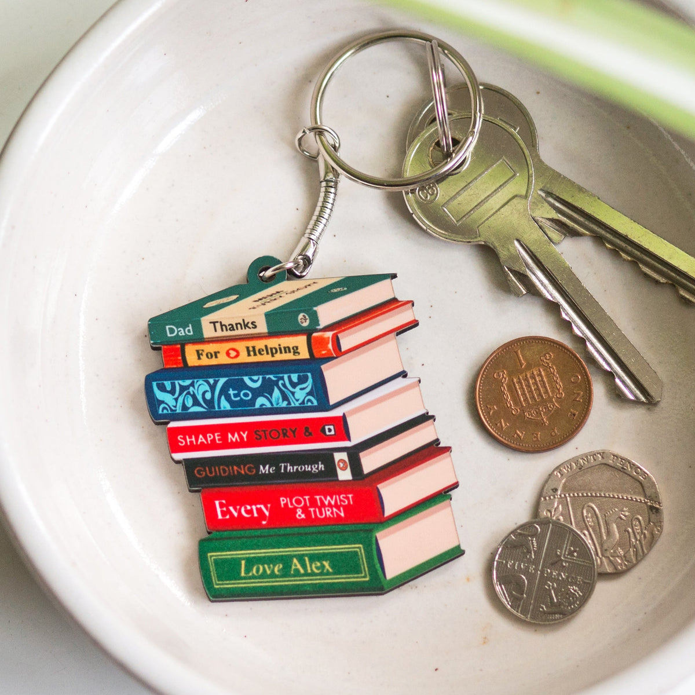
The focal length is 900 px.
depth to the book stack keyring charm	5.7 in
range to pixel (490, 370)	6.1 in
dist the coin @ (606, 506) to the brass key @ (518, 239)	1.9 in
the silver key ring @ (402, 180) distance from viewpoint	6.0 in
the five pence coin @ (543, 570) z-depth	6.0 in
